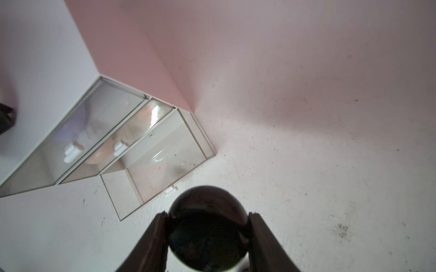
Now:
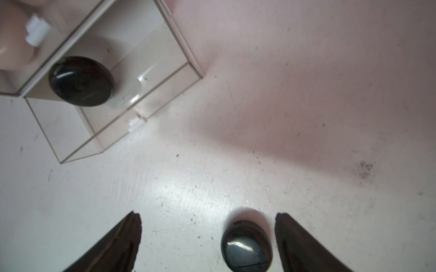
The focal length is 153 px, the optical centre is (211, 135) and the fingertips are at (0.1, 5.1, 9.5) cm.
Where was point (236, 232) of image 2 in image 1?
out of view
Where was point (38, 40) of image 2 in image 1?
[119, 153]
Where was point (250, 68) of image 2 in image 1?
[248, 150]
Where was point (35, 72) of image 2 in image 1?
[109, 162]
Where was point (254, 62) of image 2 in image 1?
[251, 147]
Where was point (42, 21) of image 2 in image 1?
[123, 145]
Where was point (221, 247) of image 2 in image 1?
out of view
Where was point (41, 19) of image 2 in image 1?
[123, 144]
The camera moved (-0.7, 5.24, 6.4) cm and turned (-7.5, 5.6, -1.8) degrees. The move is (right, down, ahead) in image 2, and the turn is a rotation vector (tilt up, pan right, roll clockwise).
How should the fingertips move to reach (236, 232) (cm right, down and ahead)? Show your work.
Match in image 1: out of view, so can't triangulate
Depth by eye ≈ 14.6 cm
Right of the camera ≈ 2.4 cm
Down from the camera ≈ 8.6 cm
Offset = (right, down, depth) − fingertips = (2.4, 8.6, 14.6) − (0.1, 5.1, 9.5) = (2.3, 3.5, 5.1) cm
Between the fingers? no
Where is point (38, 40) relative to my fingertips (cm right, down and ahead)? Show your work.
Match in image 1: (119, 153)
Lens distortion: small
Without the rotation = (119, 153) rotated by (7.5, -5.6, 1.8) degrees = (98, 130)
Parallax in y = 130 − 40 = 90 px
Pixels from centre = 130 − 135 = -5 px
Depth = (focal length × move down − pixels from centre × move ahead) ÷ parallax = (153 × 5.24 − (-5) × 6.4) ÷ 90 = (801.72 − (-32)) ÷ 90 = 833.72 ÷ 90 = 9.3 cm
Right of the camera ≈ -10.6 cm
Down from the camera ≈ -5.5 cm
Offset = (right, down, depth) − fingertips = (-10.6, -5.5, 9.3) − (0.1, 5.1, 9.5) = (-10.7, -10.6, -0.2) cm
Between the fingers? no
